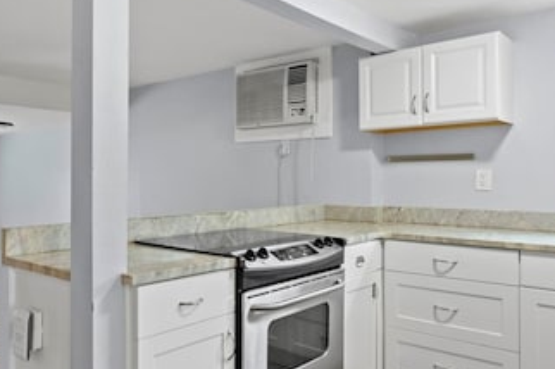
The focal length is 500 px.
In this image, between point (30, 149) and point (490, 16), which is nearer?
point (490, 16)

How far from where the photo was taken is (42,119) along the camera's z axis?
4654 millimetres

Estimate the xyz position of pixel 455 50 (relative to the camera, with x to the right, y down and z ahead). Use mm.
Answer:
(976, -759, 3052)

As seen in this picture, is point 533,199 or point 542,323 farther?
point 533,199

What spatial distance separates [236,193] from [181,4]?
73.5 inches

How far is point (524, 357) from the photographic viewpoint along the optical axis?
8.27 ft

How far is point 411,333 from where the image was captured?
282 centimetres

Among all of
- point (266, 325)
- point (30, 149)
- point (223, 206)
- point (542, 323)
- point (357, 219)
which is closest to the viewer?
point (266, 325)

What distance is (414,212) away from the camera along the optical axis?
3.48m

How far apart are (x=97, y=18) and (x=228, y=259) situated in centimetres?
95

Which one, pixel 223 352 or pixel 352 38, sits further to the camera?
pixel 352 38

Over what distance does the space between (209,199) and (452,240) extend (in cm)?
224

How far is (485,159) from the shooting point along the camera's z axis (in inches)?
129

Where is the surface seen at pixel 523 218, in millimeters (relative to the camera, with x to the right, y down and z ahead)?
(1355, 188, 3146)

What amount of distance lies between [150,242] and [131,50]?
187 cm

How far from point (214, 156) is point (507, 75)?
2226 millimetres

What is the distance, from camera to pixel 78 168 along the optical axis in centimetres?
143

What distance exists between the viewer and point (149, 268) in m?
1.58

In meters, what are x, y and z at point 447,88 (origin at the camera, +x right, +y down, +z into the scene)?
(0.93, -0.55, 3.07)

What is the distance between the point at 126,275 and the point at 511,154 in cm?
250

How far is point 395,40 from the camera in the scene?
10.7ft

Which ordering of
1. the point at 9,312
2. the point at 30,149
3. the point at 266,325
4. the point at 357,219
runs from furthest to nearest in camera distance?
the point at 30,149 > the point at 357,219 > the point at 266,325 > the point at 9,312

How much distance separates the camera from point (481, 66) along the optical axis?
2.99m
